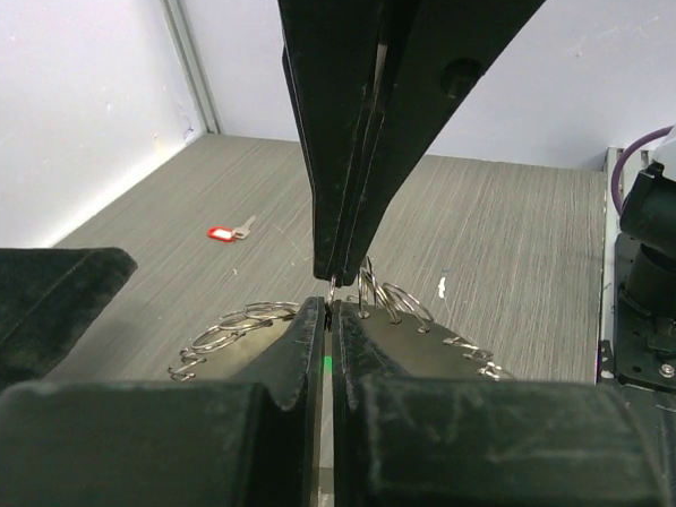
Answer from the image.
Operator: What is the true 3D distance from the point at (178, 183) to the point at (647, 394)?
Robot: approx 68.5 cm
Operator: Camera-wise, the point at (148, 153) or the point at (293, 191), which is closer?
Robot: I'd say the point at (293, 191).
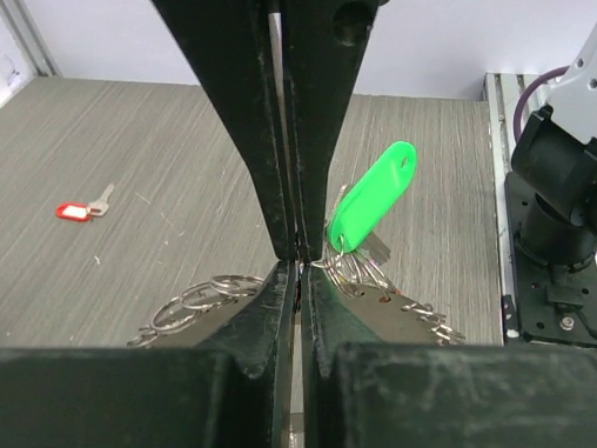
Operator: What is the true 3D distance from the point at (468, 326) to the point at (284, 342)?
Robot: approx 34.5 cm
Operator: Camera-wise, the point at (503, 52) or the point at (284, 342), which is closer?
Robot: I'd say the point at (284, 342).
